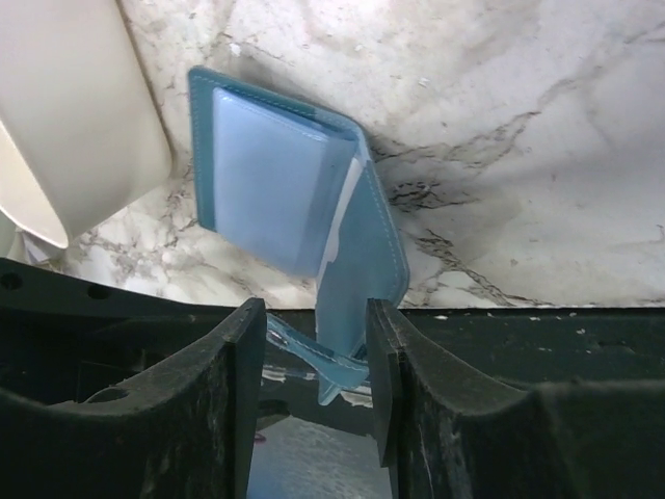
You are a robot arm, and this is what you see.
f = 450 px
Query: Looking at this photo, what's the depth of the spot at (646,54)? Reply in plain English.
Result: The range from the camera to the spot at (646,54) is 120 millimeters.
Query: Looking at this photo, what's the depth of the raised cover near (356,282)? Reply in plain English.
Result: The range from the camera to the raised cover near (356,282) is 181 millimeters.
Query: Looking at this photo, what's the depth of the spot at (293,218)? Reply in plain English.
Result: The range from the camera to the spot at (293,218) is 203 millimeters.
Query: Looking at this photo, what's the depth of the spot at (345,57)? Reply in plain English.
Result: The range from the camera to the spot at (345,57) is 175 millimeters.
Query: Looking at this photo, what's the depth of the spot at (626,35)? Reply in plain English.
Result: The range from the camera to the spot at (626,35) is 121 millimeters.
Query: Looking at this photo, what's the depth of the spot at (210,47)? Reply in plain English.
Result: The range from the camera to the spot at (210,47) is 214 millimeters.
